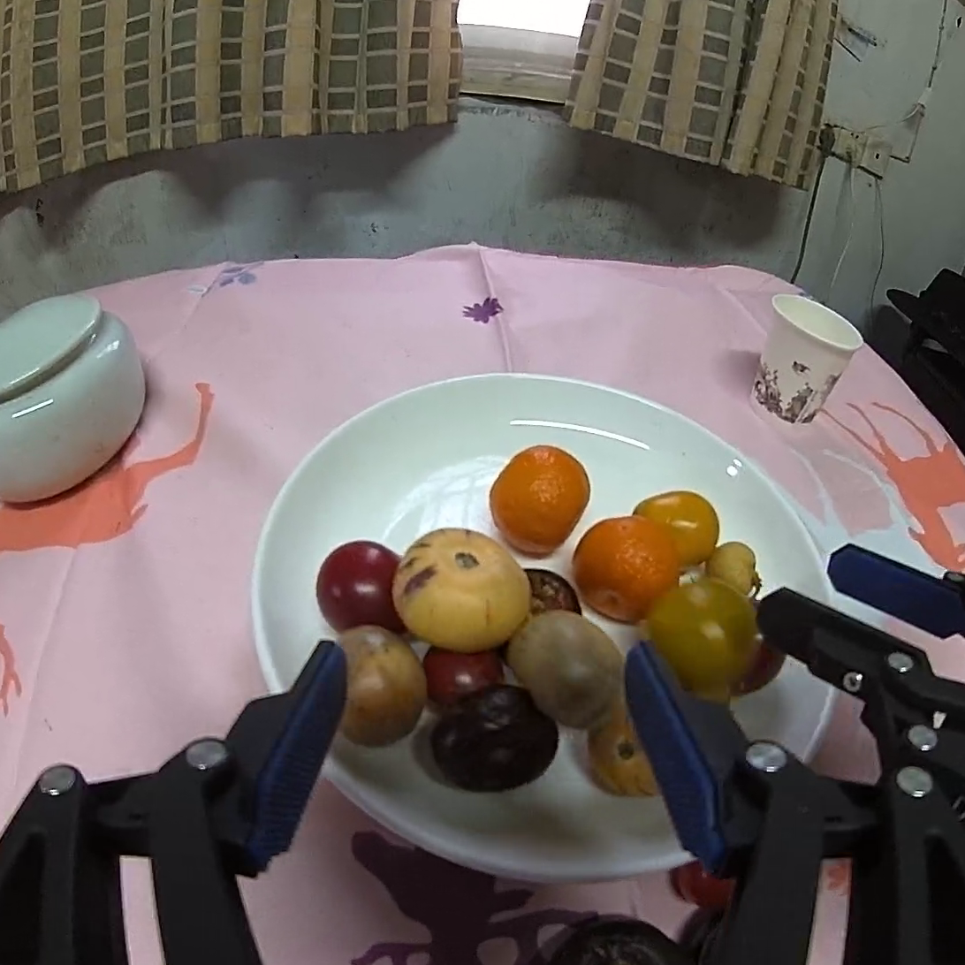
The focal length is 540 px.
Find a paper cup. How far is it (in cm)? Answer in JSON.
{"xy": [803, 372], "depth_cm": 31.5}
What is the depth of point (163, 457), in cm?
27.4
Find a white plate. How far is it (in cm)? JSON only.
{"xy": [573, 390], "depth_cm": 30.5}
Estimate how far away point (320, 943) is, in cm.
13.4
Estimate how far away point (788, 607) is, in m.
0.135
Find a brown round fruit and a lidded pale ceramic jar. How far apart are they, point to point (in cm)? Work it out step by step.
Brown round fruit: at (565, 668), depth: about 16.2 cm
Lidded pale ceramic jar: at (48, 412), depth: about 21.6 cm
Offset in the image plane: about 27.5 cm
Depth offset = 21.6 - 16.2 = 5.4 cm
Distance = sqrt(offset in the image plane^2 + depth offset^2) = sqrt(27.5^2 + 5.4^2) = 28.0 cm
